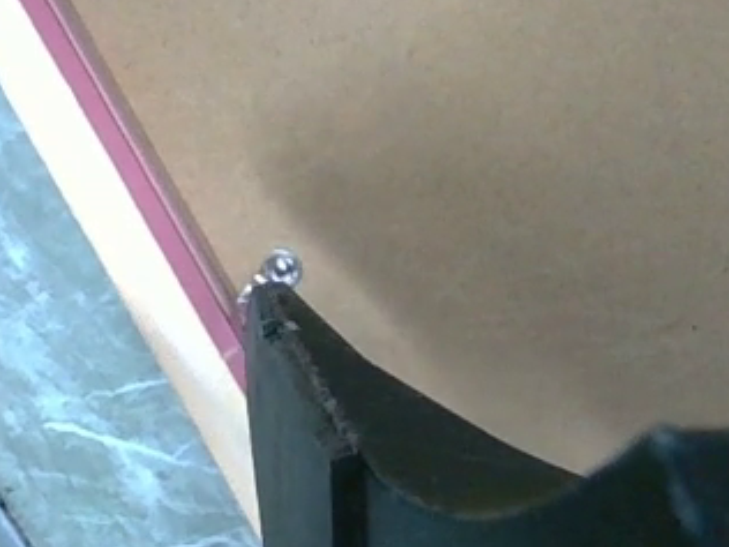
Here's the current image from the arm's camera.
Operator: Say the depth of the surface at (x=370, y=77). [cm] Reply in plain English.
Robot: The z-distance from the camera to the surface at (x=370, y=77) is 17 cm.
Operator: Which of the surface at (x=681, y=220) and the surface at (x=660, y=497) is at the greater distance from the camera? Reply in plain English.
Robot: From the camera's viewpoint, the farther of the surface at (x=681, y=220) and the surface at (x=660, y=497) is the surface at (x=681, y=220).
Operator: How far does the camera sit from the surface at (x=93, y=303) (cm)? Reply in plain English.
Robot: The depth at the surface at (x=93, y=303) is 23 cm.
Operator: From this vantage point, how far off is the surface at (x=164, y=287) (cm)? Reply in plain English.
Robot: Seen from the camera, the surface at (x=164, y=287) lies at a depth of 19 cm.
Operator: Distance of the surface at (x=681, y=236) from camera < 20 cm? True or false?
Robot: true
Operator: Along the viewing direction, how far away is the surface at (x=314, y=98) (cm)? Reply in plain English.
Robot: The depth at the surface at (x=314, y=98) is 18 cm.
